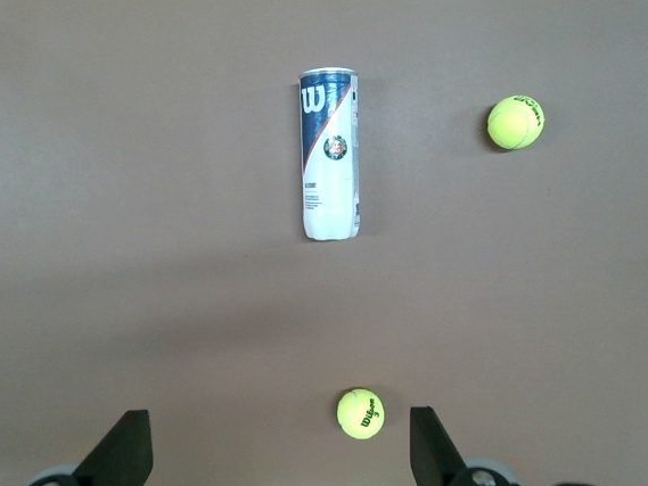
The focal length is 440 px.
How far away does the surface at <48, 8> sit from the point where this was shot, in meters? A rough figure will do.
Depth: 0.58 meters.
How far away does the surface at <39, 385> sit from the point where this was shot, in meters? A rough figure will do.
Depth: 0.66 meters.
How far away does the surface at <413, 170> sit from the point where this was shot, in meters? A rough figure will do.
Depth: 0.62 meters.
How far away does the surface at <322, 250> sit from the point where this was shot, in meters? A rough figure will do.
Depth: 0.64 meters.
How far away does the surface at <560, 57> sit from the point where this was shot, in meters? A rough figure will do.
Depth: 0.60 meters.
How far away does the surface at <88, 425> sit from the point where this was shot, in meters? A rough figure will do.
Depth: 0.67 meters.
